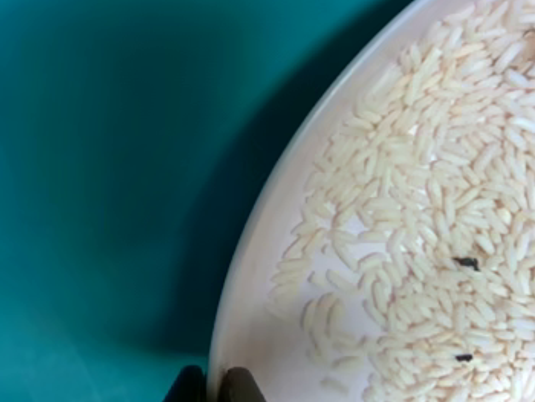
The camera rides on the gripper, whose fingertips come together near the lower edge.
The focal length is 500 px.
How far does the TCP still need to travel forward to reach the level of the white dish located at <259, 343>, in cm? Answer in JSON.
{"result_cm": 0.9}

